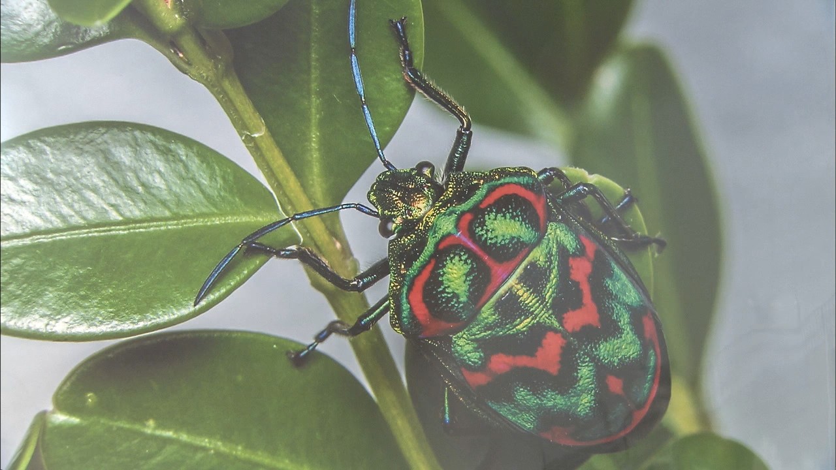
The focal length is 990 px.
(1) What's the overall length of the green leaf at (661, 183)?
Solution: 1.8 cm
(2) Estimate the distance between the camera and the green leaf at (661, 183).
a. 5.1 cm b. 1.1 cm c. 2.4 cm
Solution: a
